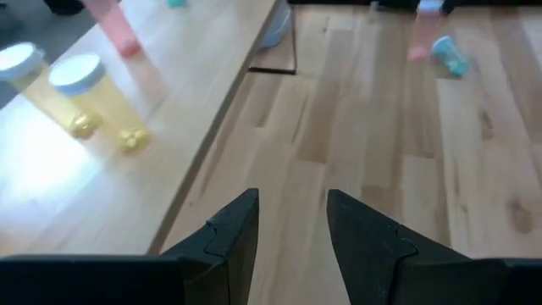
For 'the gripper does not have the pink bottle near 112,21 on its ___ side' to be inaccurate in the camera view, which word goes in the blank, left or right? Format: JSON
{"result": "left"}
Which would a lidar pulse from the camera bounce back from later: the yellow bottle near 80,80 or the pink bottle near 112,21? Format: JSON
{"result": "the pink bottle"}
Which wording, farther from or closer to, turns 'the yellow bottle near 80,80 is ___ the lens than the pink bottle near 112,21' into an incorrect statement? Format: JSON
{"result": "farther from"}
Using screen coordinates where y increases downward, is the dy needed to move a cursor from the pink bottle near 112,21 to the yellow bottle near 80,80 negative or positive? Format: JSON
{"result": "positive"}
